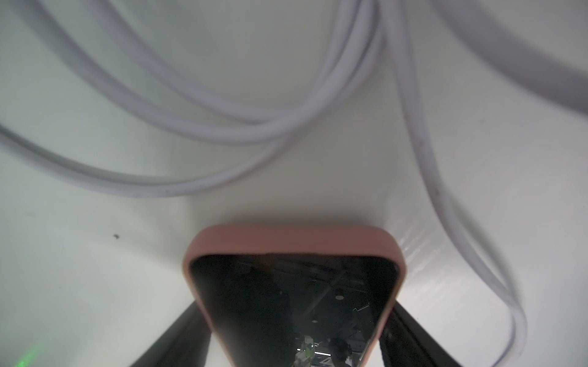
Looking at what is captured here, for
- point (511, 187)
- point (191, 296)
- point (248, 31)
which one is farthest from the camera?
point (191, 296)

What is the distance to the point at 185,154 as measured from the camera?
0.066 metres

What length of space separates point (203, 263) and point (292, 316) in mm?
38

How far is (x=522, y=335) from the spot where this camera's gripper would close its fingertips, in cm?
14.1

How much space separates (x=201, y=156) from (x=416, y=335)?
8.8cm

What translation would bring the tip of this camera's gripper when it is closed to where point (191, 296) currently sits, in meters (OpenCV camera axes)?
(-0.052, 0.003, 0.009)

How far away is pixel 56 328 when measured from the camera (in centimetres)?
12.2

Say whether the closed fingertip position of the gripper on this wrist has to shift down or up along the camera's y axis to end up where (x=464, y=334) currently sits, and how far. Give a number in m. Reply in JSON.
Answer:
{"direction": "down", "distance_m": 0.033}

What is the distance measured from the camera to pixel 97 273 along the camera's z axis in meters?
0.096

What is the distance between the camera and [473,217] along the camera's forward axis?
0.254ft

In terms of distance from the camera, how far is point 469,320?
114mm

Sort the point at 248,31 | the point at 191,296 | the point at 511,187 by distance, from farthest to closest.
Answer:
the point at 191,296, the point at 511,187, the point at 248,31

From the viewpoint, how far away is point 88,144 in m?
0.064

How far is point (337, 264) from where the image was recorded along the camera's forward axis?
68 mm

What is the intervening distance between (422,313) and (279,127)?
0.121 metres

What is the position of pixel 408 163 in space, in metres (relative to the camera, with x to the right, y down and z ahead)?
(0.037, -0.006, 0.067)

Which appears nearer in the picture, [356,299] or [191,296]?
[356,299]

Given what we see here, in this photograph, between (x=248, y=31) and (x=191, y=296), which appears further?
(x=191, y=296)

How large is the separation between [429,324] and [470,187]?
0.087m

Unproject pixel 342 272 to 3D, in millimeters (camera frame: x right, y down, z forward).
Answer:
(17, 28, 69)

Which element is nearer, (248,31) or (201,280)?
(248,31)

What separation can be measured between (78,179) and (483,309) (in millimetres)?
188

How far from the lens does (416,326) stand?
2.76 inches

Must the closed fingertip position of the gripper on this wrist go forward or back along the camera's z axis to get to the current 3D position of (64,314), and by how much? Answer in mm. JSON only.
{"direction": "forward", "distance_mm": 19}

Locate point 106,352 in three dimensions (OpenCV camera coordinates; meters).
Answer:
(-0.124, 0.106, 0.136)

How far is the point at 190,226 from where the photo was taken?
8.1 centimetres
